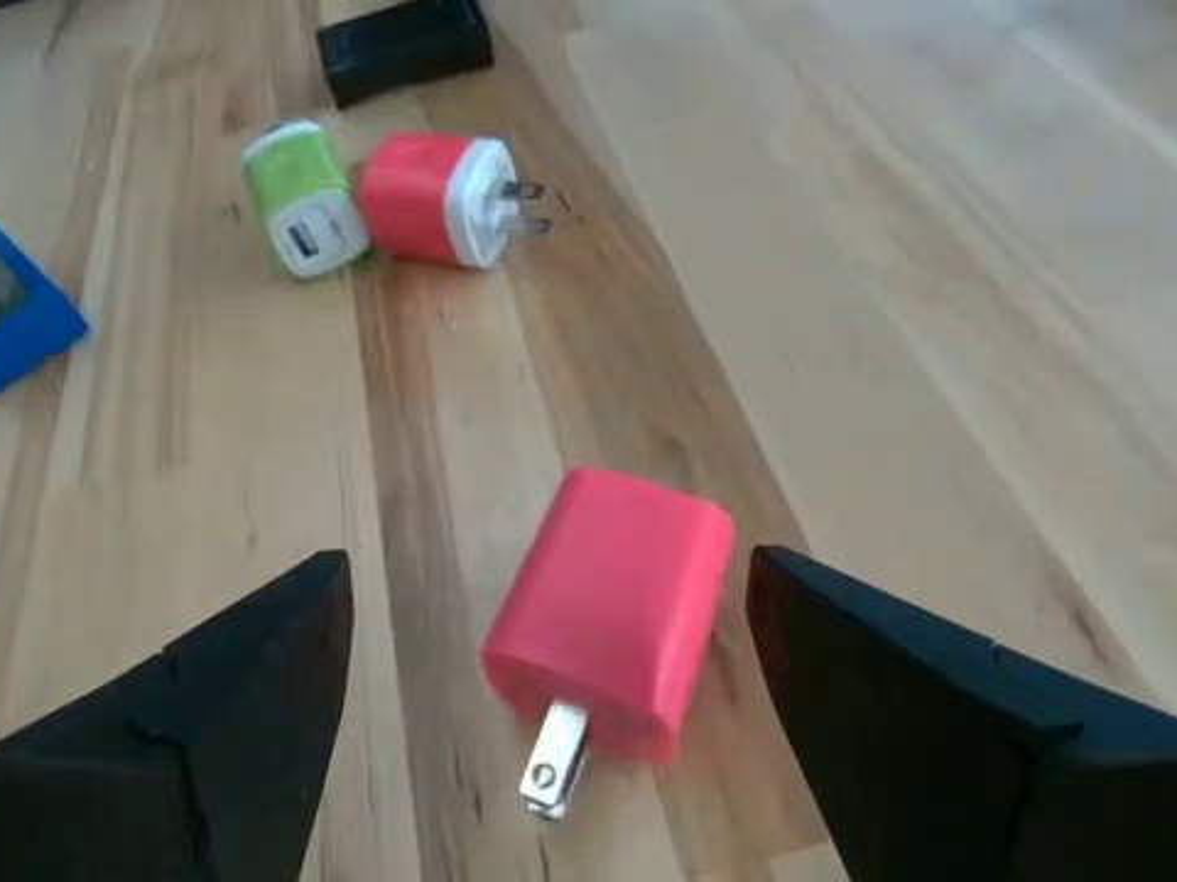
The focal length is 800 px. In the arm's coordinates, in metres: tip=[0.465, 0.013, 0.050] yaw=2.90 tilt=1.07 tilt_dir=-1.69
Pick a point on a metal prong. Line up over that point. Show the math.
Metal prong: pixel (555, 768)
Going straight down, the gripper lands at: (584, 634)
Gap right in the picture ≈ -0.008 m
Gap up in the picture ≈ -0.015 m
Picture right, in the arm's axes = (cos(yaw), sin(yaw)) = (cos(2.90), sin(2.90)) = (-0.971, 0.239)
Picture up, in the arm's axes = (-sin(yaw), cos(yaw)) = (-0.239, -0.971)
Move = gap right × picture right + gap up × picture up = -0.008 × (-0.971, 0.239) + (-0.015) × (-0.239, -0.971) = (0.011, 0.013) m
New position = tip + move = (0.465, 0.013) + (0.011, 0.013) = (0.476, 0.026) m
Length of the move = √(0.011² + 0.013²) = 0.017 m
Lined up already (within 0.02 m)? 0.017 < 0.02, so yes
